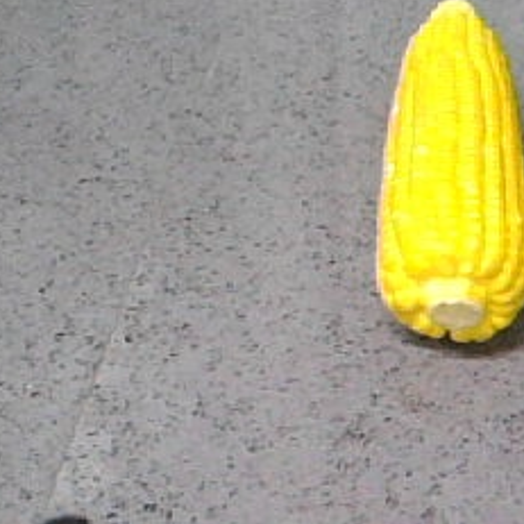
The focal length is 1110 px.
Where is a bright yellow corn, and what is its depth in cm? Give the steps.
Location: (457, 193)
Edge pixels: (384, 170), (522, 170)
Apparent span = 522 - 384 = 138 px
True span ≈ 4.7 cm
Depth = focal length * true span / apparent span = 1110 * 4.7 / 138 = 37.8 cm
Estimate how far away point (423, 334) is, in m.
0.375
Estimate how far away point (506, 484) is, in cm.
33.4
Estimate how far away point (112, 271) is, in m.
0.388
